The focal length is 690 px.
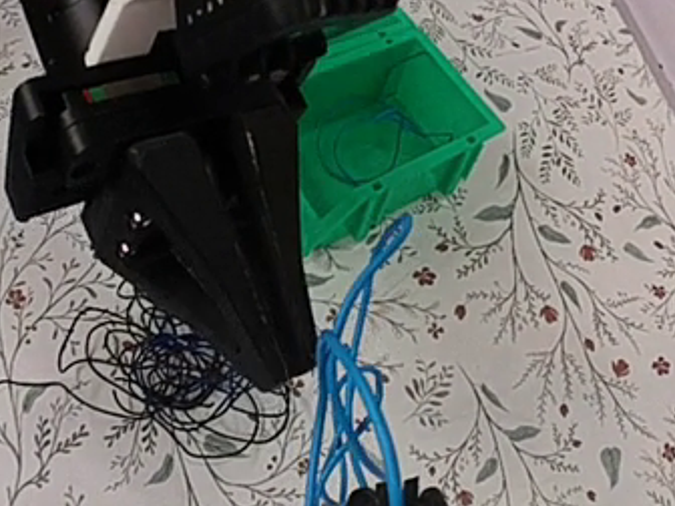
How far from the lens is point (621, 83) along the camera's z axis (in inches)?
26.45

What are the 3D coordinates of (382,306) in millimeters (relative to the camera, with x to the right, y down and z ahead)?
(34, 40, 516)

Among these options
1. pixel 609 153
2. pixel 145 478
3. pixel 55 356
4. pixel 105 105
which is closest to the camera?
pixel 105 105

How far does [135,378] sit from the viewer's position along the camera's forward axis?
0.463 meters

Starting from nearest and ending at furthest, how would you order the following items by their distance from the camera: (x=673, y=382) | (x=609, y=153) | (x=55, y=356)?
1. (x=55, y=356)
2. (x=673, y=382)
3. (x=609, y=153)

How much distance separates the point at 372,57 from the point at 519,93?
18.0 centimetres

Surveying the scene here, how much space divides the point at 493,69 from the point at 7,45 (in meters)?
0.482

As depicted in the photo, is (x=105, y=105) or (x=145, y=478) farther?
(x=145, y=478)

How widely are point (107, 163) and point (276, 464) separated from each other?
31.8 centimetres

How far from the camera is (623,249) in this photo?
1.870 feet

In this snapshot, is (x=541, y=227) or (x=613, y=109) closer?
(x=541, y=227)

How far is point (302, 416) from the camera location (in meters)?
0.467

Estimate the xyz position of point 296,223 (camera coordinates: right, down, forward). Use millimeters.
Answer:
(-12, -9, 205)

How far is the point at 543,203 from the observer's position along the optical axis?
1.911 ft

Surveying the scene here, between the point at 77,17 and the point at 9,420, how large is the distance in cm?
33.5

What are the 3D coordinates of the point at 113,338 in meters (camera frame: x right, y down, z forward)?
(-0.161, 0.064, 0.474)

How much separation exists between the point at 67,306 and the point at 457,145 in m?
0.314

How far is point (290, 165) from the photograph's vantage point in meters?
0.205

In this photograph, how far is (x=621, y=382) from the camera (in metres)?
0.509

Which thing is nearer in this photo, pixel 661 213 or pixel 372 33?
pixel 372 33

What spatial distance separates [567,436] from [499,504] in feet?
0.250

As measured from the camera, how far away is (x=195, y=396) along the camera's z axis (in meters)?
0.460

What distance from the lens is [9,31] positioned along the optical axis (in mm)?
594
